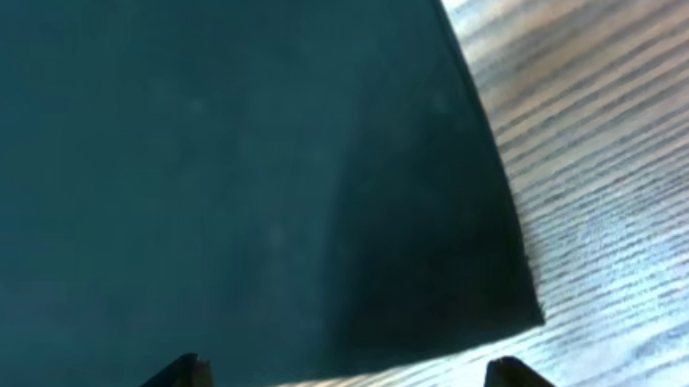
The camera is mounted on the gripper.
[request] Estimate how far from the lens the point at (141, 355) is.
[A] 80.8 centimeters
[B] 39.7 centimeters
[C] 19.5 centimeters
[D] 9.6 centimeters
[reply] C
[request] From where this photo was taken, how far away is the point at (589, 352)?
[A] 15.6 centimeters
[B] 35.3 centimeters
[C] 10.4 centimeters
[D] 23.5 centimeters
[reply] A
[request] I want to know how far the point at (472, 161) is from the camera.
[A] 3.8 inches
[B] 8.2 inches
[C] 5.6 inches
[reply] C
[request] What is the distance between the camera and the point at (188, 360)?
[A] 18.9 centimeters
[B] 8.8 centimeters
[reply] B
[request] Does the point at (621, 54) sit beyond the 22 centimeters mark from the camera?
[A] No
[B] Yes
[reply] A
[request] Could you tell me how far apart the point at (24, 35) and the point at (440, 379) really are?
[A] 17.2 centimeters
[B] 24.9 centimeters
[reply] A
